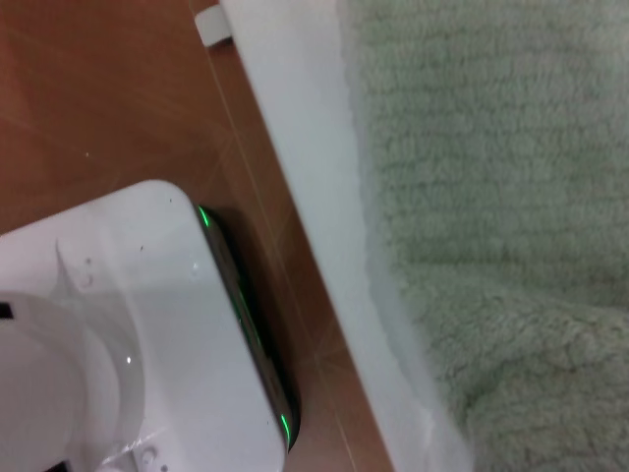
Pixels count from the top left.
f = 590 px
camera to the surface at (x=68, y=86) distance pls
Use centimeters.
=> 21.7
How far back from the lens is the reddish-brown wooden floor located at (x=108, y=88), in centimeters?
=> 21.8
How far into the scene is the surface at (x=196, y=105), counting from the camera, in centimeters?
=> 21.8
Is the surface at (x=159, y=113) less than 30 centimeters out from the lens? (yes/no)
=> Yes.
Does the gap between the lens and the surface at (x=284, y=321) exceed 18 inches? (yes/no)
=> No.
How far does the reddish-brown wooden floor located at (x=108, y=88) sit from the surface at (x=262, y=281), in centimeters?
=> 9.0
